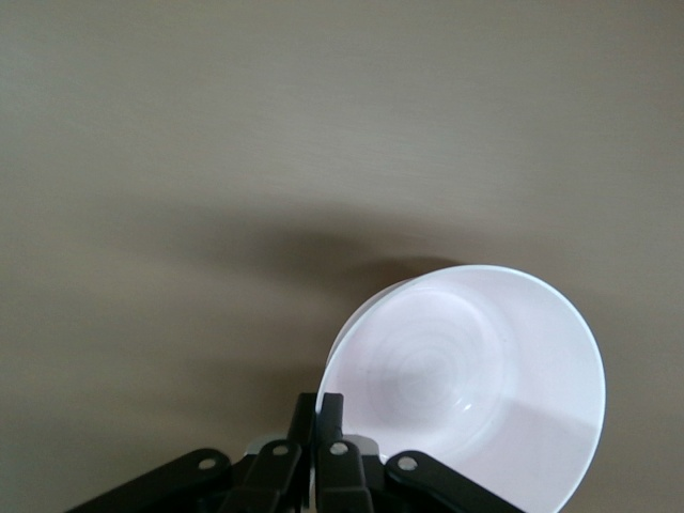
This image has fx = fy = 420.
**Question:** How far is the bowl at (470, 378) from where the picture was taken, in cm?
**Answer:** 20.2 centimetres

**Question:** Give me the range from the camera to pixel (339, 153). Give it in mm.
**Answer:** 197 millimetres

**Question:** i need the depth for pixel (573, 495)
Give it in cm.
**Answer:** 22.8 centimetres

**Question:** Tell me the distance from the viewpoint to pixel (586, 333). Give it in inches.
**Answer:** 6.2 inches

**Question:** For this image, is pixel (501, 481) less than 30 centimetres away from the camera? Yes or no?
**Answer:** yes

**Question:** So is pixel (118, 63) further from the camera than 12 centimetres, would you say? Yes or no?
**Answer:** yes

